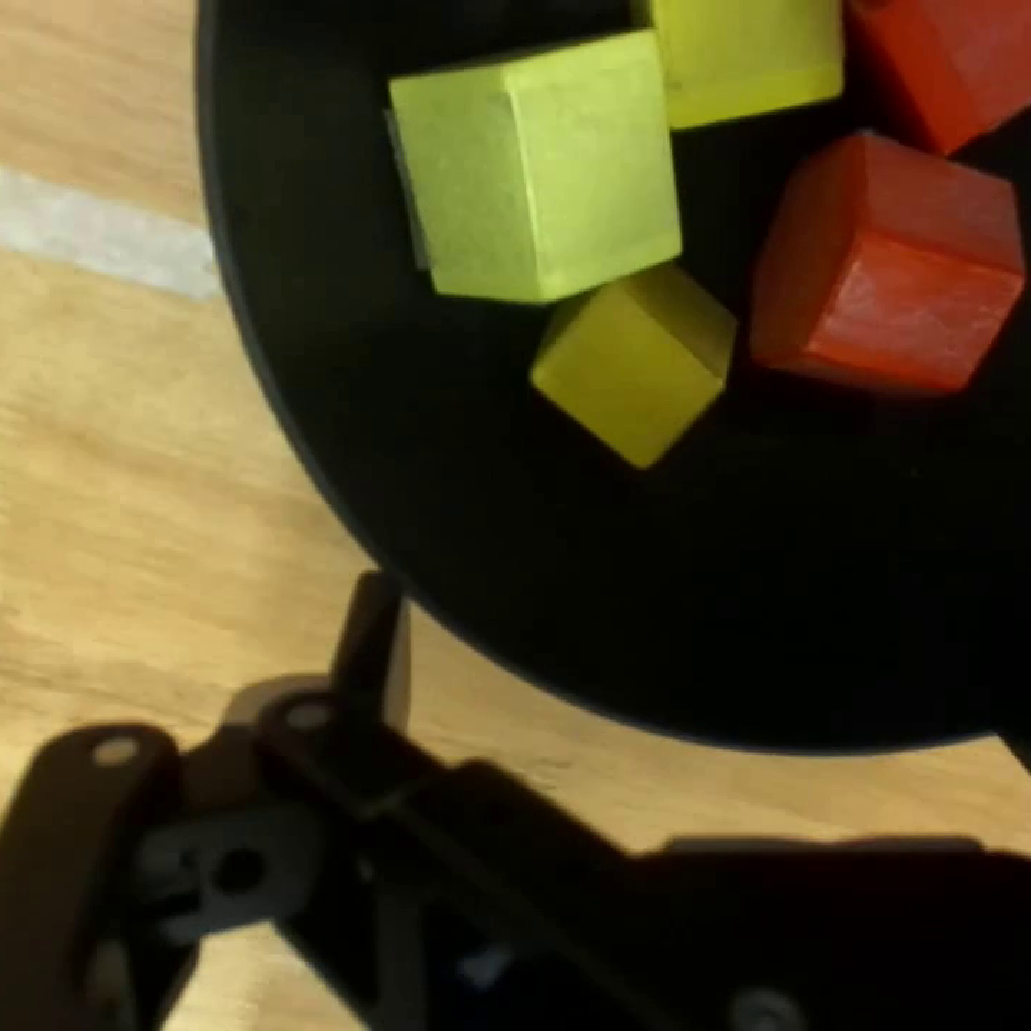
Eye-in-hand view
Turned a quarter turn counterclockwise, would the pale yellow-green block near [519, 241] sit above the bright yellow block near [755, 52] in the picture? no
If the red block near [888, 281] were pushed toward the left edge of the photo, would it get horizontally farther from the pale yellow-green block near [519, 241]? no
